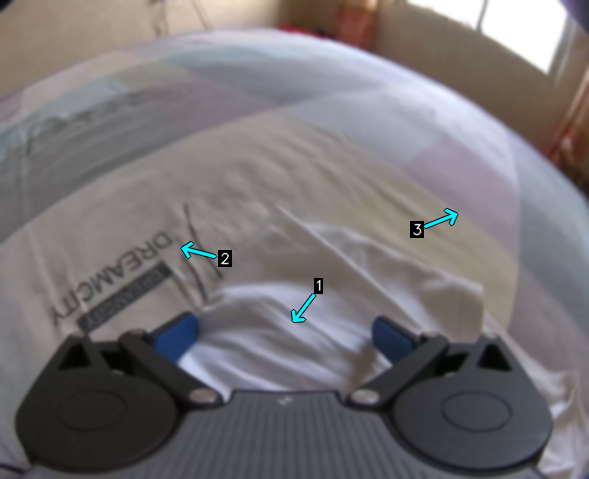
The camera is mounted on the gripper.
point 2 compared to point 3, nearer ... Point 2
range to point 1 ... 15.7 centimeters
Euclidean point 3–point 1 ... 21.6 centimeters
